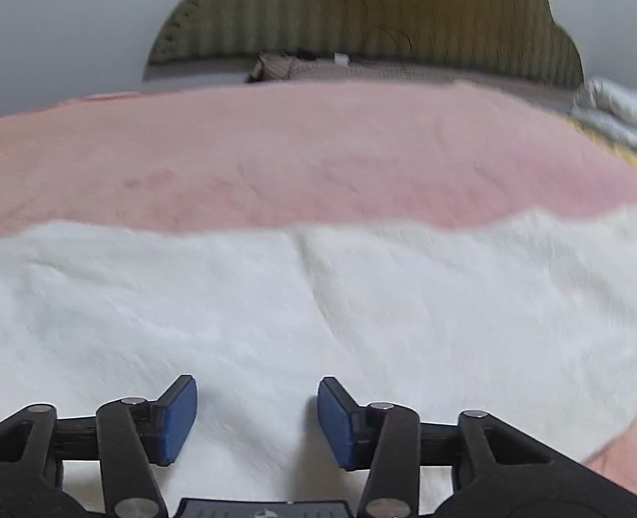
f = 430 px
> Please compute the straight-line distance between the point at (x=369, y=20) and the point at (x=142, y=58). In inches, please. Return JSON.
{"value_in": 34.2}
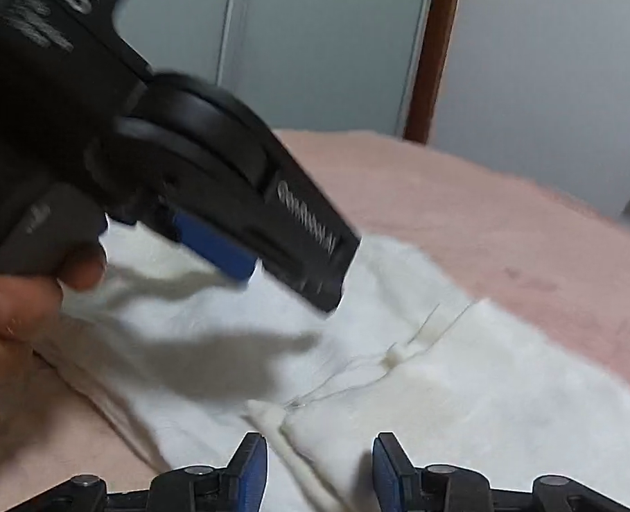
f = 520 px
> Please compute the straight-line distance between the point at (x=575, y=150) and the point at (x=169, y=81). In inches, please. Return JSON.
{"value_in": 63.5}
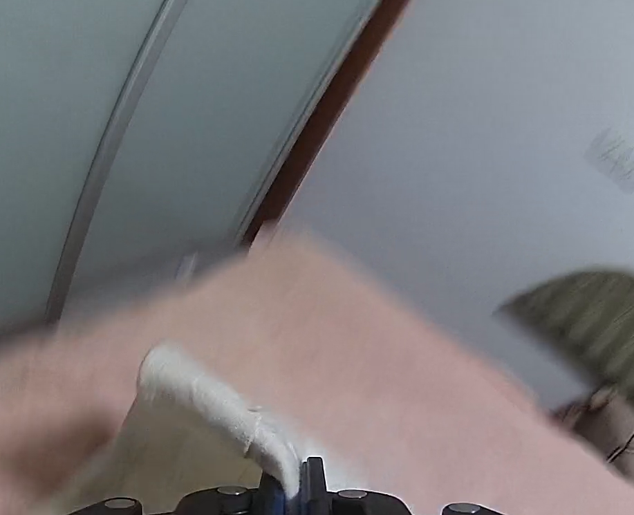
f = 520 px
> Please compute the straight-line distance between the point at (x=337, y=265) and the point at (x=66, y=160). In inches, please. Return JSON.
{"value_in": 17.4}
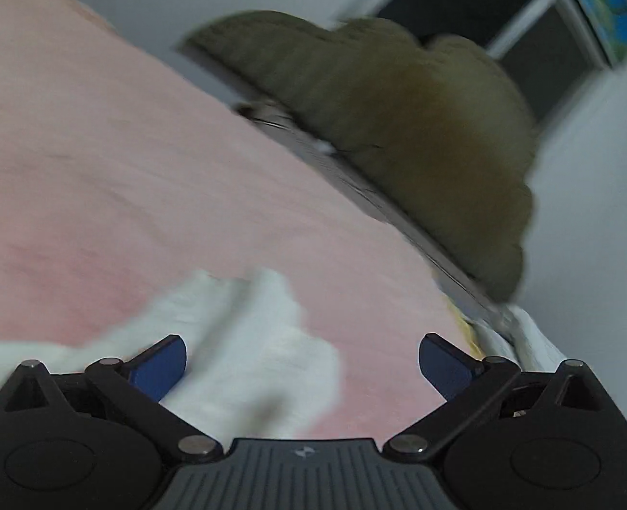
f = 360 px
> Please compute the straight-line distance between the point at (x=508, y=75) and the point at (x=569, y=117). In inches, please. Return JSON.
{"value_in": 18.5}
